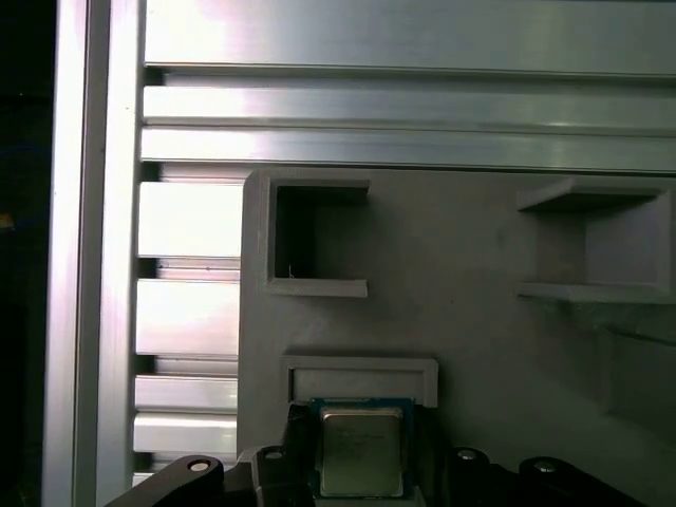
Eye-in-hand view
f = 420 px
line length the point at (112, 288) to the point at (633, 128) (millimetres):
225
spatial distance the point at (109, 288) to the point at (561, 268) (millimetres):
182
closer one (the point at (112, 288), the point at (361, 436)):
point at (361, 436)
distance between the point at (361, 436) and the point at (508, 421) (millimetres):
61
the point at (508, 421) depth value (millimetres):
162
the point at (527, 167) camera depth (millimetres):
170
